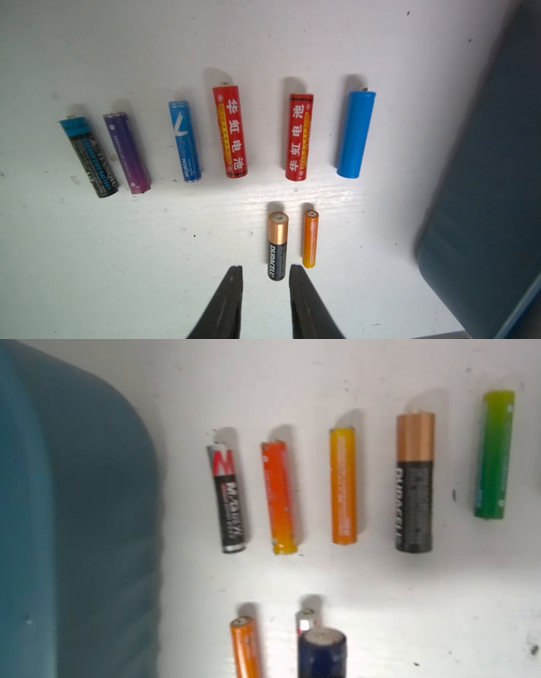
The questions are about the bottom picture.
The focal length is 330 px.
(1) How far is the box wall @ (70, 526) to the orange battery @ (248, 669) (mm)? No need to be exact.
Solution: roughly 88 millimeters
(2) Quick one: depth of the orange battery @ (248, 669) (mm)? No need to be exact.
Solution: roughly 144 millimeters
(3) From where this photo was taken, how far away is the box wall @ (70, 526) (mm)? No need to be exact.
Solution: roughly 98 millimeters
